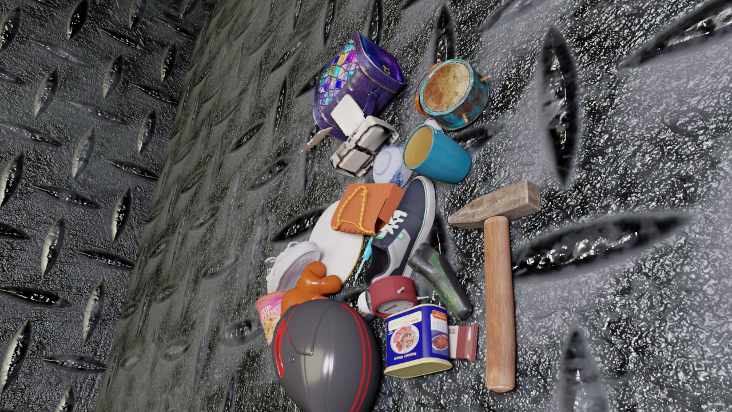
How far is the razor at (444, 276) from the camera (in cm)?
86.2
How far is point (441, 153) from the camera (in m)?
0.901
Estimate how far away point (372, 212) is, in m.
1.054
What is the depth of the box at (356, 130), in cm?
112.8
